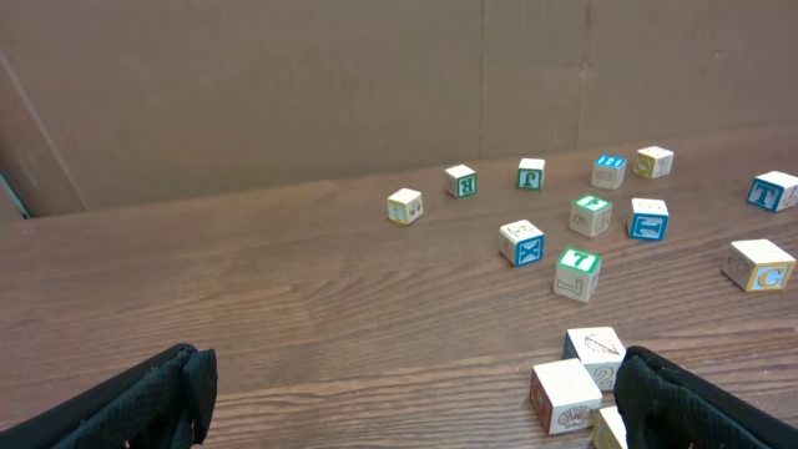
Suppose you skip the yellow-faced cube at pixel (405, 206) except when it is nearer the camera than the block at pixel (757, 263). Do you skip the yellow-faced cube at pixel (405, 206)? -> yes
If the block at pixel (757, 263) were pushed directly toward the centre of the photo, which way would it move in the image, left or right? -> left
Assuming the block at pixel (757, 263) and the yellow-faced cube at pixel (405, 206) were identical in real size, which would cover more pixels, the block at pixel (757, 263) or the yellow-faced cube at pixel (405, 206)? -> the block
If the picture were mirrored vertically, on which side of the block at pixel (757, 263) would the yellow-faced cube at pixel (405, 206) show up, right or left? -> left
